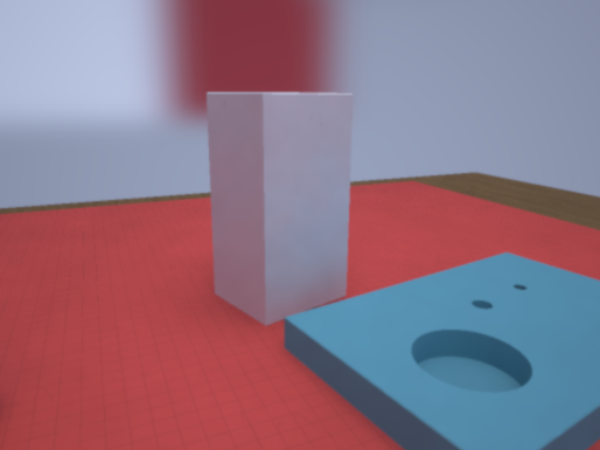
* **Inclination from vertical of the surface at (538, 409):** 90 deg
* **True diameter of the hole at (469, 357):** 5 cm
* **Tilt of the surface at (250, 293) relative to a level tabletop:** 90 deg
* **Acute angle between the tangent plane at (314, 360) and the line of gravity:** 0 deg
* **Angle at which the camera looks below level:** 16 deg
